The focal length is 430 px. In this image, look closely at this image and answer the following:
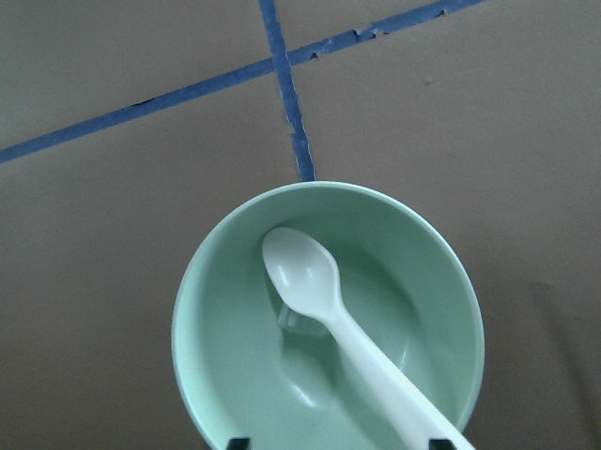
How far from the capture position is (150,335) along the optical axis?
0.862 ft

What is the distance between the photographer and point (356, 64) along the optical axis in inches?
10.08

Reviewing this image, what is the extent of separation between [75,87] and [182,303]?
0.191 meters

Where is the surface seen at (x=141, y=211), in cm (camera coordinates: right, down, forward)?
(-10.2, -0.8, 27.5)

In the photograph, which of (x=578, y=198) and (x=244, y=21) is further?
(x=244, y=21)

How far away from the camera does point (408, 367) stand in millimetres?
214

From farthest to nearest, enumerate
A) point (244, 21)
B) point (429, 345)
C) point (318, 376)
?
point (244, 21)
point (318, 376)
point (429, 345)

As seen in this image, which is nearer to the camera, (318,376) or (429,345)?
(429,345)

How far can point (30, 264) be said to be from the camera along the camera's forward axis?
0.288m

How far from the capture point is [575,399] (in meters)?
0.210

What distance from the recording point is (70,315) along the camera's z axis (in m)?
0.277

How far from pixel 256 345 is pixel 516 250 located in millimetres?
144

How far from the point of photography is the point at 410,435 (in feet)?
0.567

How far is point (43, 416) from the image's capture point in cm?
27.2

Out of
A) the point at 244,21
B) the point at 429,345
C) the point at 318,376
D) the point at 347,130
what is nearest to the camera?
the point at 429,345

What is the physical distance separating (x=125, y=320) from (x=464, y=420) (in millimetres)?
199

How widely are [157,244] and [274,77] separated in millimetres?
126

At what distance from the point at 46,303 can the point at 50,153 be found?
0.332ft

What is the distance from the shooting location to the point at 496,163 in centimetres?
23.2

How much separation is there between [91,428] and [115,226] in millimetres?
125

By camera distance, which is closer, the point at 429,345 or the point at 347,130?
the point at 429,345

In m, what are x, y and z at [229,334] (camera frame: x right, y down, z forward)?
(-0.037, 0.057, 0.224)

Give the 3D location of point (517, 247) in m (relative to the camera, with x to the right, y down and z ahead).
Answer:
(0.112, 0.013, 0.224)
